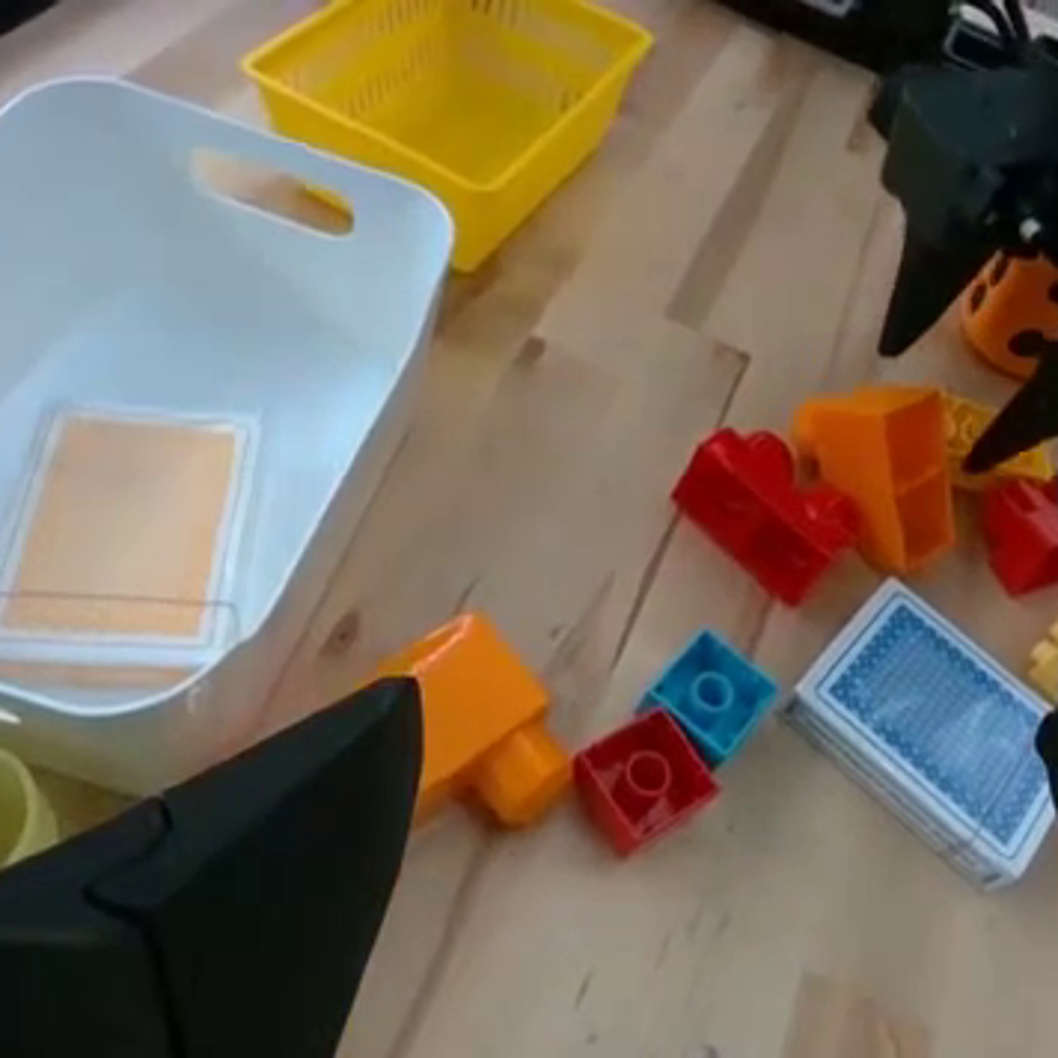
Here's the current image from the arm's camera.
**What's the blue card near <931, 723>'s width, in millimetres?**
approx. 91 mm

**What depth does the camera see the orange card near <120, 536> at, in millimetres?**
approx. 284 mm

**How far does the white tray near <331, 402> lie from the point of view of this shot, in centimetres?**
approx. 34.6 cm

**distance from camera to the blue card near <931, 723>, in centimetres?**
approx. 32.1 cm

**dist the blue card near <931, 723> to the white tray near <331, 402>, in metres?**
approx. 0.238 m

